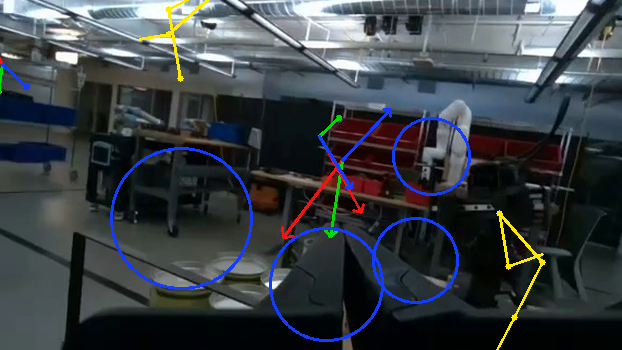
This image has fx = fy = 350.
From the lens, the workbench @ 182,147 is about 3.76m away.
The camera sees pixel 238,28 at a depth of 4.72m.
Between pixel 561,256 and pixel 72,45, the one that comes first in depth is pixel 561,256.
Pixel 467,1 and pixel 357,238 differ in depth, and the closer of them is pixel 357,238.
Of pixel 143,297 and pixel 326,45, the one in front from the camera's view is pixel 143,297.
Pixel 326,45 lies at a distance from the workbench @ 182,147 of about 2.20m.
